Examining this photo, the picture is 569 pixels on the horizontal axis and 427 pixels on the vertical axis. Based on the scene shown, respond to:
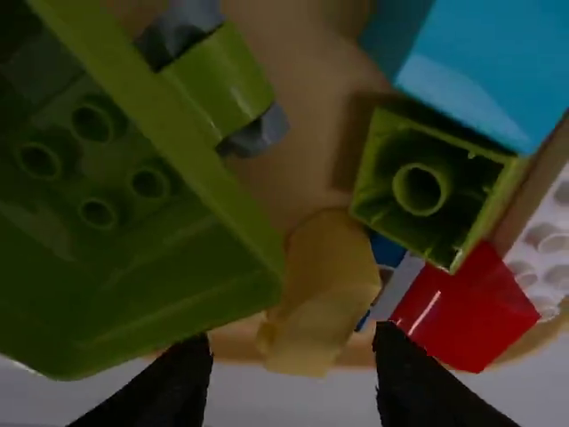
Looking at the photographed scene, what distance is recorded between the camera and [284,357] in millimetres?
105

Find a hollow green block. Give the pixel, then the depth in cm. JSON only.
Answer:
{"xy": [427, 190], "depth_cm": 8.7}

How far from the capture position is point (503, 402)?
19.7 cm

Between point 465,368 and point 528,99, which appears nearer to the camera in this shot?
point 528,99

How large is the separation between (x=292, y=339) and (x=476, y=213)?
0.194 feet

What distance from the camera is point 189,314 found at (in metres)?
0.069

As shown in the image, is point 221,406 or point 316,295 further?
point 221,406

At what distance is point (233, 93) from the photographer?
2.69 inches

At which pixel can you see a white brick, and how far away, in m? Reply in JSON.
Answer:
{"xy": [549, 236], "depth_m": 0.108}

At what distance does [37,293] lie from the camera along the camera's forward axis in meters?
0.075

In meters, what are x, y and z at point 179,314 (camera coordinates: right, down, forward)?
(-0.023, 0.020, 0.070)

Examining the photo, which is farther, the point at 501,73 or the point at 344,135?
the point at 344,135

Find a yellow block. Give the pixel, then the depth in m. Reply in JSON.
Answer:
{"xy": [322, 290], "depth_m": 0.090}

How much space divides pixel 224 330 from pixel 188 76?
0.364 ft

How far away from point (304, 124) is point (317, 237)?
3.3 centimetres

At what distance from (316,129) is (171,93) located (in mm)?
43

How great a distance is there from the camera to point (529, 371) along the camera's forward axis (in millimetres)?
178

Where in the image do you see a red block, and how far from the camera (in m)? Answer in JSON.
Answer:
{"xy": [472, 306], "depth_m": 0.102}

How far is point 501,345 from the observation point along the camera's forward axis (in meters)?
0.105

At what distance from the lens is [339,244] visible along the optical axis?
98 millimetres

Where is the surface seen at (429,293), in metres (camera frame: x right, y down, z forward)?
(0.043, 0.024, 0.107)

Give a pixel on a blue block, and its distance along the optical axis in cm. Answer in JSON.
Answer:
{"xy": [484, 76], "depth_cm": 5.8}
